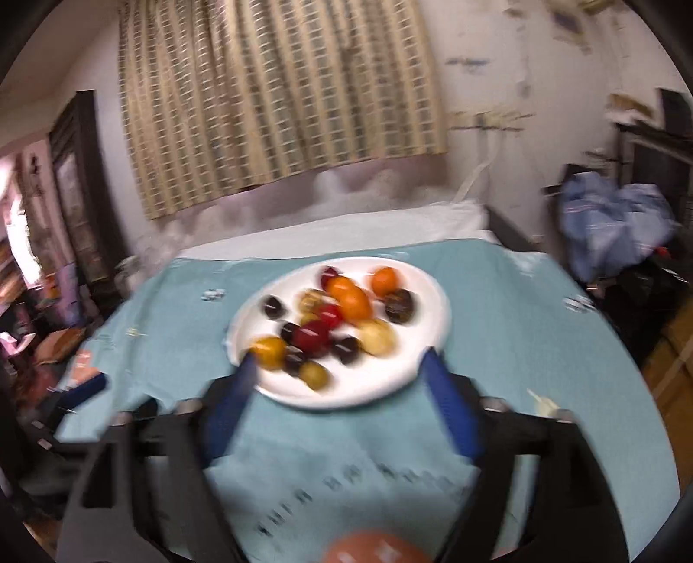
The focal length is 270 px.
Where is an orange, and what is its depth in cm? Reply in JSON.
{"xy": [354, 303], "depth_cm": 30.4}
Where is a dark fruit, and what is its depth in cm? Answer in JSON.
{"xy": [347, 348], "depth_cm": 26.3}
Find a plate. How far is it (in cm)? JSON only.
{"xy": [362, 382], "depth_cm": 24.7}
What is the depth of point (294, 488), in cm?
16.6
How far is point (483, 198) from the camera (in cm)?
98.2
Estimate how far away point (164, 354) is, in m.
0.34
